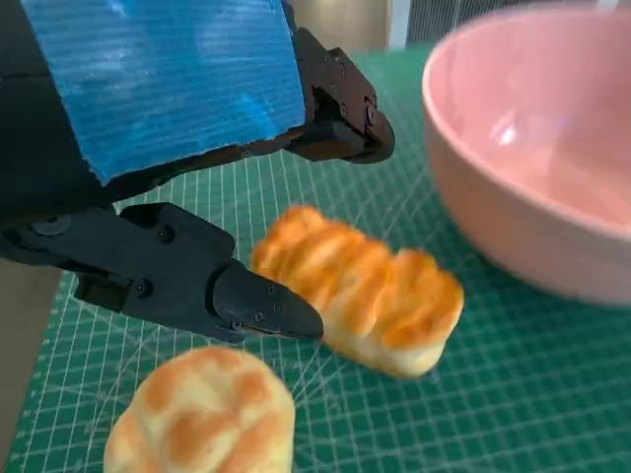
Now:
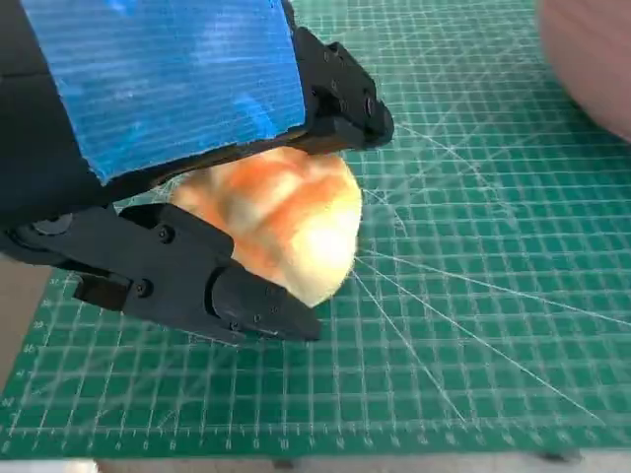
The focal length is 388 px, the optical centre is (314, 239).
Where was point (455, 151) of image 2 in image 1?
hidden
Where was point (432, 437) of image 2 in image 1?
out of view
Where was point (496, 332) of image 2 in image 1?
out of view
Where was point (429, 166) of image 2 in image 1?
hidden
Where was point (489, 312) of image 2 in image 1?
out of view
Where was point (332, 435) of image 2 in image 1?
out of view
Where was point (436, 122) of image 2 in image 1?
hidden
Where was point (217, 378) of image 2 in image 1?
out of view
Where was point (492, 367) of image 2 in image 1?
out of view
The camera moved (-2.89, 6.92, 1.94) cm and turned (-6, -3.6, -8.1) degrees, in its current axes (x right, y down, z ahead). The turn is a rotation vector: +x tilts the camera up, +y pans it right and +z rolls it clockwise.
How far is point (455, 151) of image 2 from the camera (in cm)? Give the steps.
Match in image 1: hidden, so can't triangulate
Estimated depth ≈ 20.9 cm
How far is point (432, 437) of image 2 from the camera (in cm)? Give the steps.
Match in image 1: out of view, so can't triangulate
Estimated depth ≈ 13.3 cm
